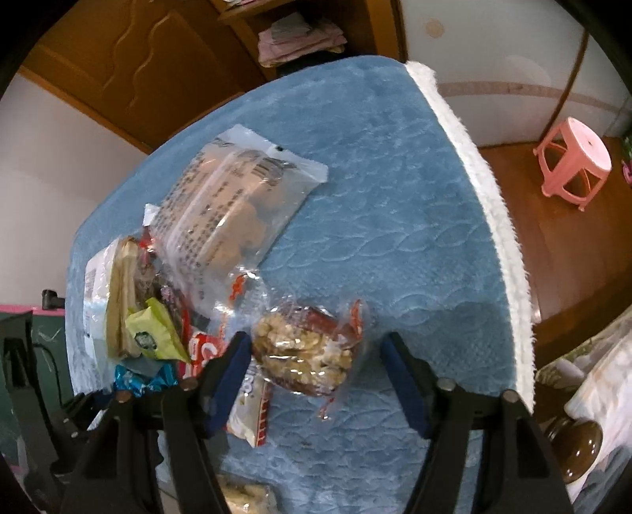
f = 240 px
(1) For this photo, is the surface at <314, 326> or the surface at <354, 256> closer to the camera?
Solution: surface at <314, 326>
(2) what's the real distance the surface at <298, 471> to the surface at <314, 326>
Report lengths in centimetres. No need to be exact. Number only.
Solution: 10
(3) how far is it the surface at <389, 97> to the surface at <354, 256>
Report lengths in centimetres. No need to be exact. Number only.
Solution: 13
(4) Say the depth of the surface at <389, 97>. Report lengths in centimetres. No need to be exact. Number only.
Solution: 14
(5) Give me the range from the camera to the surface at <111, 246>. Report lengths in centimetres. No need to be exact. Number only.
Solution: 15
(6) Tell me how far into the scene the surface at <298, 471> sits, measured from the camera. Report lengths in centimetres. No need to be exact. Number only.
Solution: 12
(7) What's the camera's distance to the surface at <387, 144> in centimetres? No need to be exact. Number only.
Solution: 14
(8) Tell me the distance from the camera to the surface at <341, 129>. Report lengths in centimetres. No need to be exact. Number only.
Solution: 15
